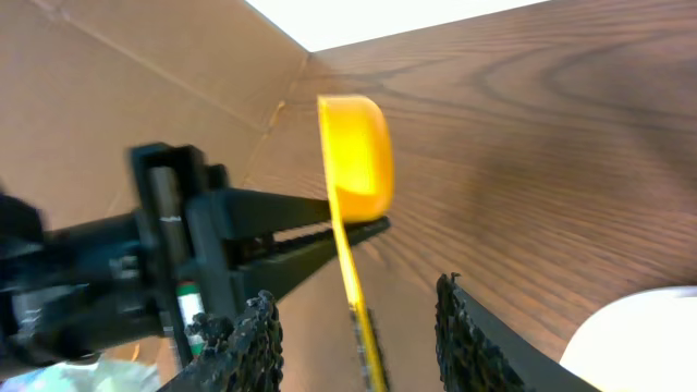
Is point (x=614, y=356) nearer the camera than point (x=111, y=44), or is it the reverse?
Point (x=614, y=356)

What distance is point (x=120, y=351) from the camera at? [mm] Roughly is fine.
779 millimetres

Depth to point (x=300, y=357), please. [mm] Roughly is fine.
455 millimetres

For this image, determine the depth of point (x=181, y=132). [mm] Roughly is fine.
735 millimetres

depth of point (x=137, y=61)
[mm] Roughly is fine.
669 millimetres

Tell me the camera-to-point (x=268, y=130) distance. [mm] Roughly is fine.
832 millimetres

